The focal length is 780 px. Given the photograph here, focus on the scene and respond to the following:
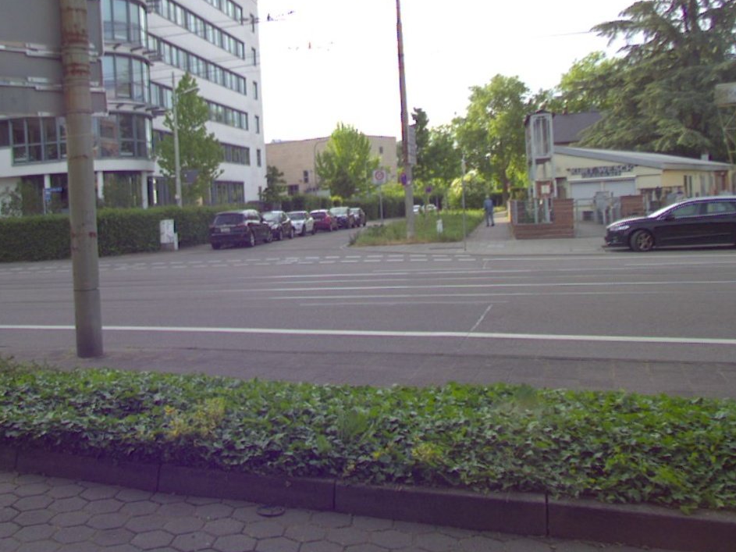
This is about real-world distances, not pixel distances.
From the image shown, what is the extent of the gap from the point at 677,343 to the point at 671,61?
80026 millimetres

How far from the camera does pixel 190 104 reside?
40457 millimetres

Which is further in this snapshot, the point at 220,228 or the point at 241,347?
the point at 220,228

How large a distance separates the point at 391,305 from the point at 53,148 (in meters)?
31.6

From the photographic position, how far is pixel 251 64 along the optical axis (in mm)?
70429

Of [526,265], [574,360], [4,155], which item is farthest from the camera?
[4,155]

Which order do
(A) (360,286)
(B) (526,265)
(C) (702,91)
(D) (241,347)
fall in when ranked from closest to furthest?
(D) (241,347), (A) (360,286), (B) (526,265), (C) (702,91)

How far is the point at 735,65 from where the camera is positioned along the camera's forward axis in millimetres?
71988

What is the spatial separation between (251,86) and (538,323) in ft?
207

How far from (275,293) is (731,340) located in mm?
8839

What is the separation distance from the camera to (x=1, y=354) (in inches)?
378

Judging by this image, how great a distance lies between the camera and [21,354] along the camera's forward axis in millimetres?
9684

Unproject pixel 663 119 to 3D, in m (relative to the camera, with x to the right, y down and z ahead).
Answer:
(25.41, -13.48, 72.28)

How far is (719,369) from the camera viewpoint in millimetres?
7817

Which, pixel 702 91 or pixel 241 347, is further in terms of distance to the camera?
pixel 702 91

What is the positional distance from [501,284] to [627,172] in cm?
2997

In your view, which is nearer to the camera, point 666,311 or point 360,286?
point 666,311

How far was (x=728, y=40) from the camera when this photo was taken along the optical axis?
76778mm

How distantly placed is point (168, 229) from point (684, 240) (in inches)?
787

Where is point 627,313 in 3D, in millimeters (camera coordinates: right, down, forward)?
(3614, 492, 11875)

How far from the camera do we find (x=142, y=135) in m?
41.5

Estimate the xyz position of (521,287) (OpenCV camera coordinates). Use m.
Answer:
(2.84, 0.18, 15.49)

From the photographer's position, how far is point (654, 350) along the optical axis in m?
9.36
